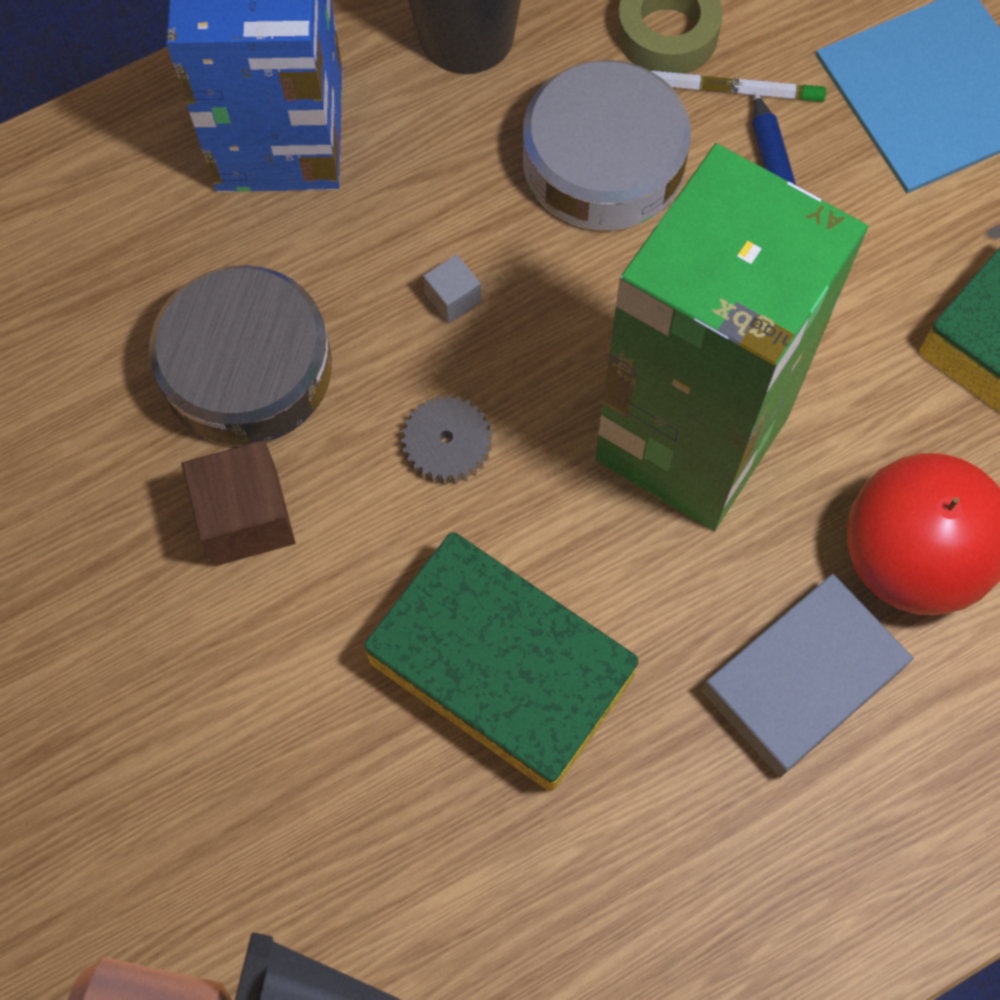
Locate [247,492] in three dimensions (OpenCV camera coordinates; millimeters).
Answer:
(-115, -3, 701)

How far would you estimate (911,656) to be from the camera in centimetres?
69.1

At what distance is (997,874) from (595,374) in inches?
11.74

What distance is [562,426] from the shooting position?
754 millimetres

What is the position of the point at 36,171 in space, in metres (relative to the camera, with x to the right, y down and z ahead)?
(-0.244, -0.173, 0.808)

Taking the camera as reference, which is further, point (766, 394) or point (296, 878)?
point (296, 878)

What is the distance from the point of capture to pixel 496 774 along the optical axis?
2.279 feet

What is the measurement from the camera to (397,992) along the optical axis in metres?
0.662

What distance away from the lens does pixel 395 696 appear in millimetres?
708

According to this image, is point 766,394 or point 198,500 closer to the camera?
point 766,394

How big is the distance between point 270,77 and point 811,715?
1.252ft

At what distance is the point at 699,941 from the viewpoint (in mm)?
669

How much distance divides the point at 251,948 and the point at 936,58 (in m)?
0.635

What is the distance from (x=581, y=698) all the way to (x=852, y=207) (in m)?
0.305

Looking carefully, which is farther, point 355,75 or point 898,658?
point 355,75

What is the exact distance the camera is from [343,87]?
82.5 centimetres

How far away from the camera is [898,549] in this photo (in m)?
0.669
